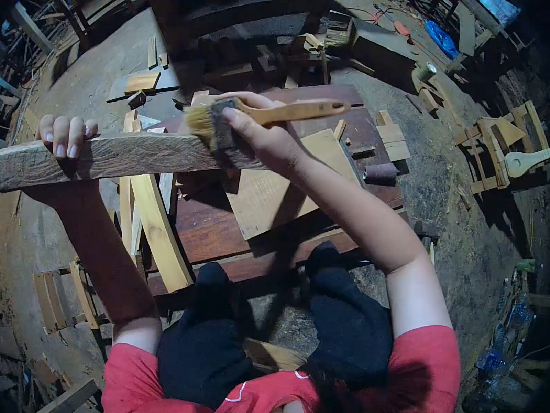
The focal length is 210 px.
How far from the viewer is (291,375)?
0.186 m

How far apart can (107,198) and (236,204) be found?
57.2 cm

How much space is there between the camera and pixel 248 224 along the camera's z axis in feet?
1.531

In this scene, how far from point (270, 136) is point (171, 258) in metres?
0.376

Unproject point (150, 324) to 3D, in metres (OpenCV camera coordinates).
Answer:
(-0.170, 0.161, 0.218)

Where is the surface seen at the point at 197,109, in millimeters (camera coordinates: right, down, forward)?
(-89, -112, 214)

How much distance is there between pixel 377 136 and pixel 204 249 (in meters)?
0.618

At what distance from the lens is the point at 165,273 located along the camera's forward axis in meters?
0.430

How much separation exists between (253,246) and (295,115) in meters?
0.388

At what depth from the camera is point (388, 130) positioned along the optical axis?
24.87 inches

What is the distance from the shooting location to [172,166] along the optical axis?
0.658 feet

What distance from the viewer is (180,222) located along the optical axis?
520 mm

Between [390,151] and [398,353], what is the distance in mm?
615

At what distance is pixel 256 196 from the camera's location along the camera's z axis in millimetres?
478

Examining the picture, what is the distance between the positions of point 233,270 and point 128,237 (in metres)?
0.305

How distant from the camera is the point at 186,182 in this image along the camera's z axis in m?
0.534

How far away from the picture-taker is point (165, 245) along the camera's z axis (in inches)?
17.21

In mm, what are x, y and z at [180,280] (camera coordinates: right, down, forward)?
(-216, 168, 429)

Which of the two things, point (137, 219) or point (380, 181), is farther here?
point (380, 181)
